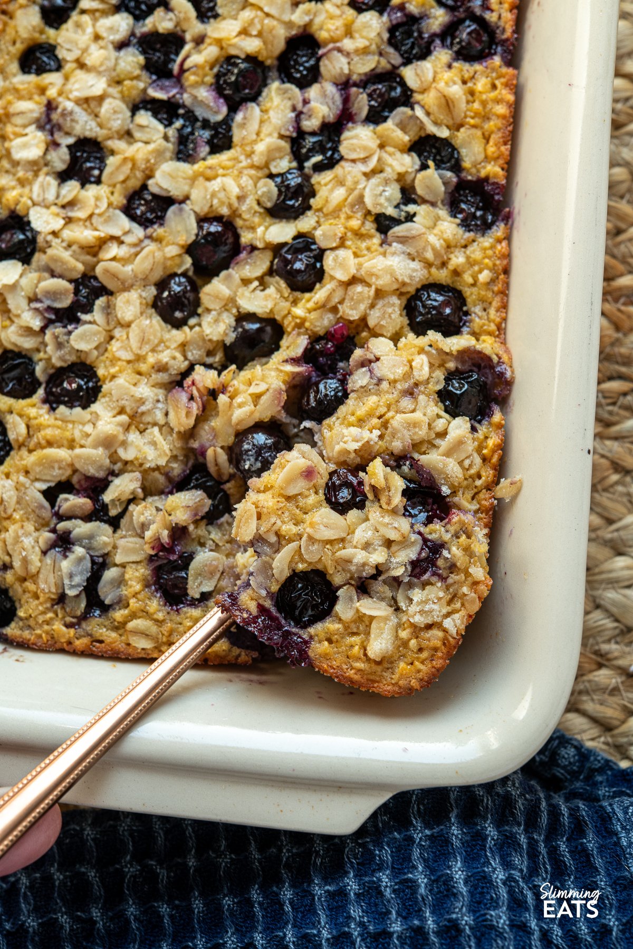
<question>Pick the nearer of the point at (598,634) and the burst blueberry @ (306,598).</question>
<answer>the burst blueberry @ (306,598)</answer>
<question>Give me the range from the camera to the dark blueberry @ (437,309).</question>
<answer>329 millimetres</answer>
<question>Need depth of the point at (58,627) from the camera.</question>
<answer>339 millimetres</answer>
<question>From where this photo was taken, how far away is the point at (412,188)?</question>
<answer>338 millimetres</answer>
<question>Based on this photo, what's the distance between the burst blueberry @ (306,598) and the dark blueberry @ (437,309)?</question>
<answer>73 millimetres</answer>
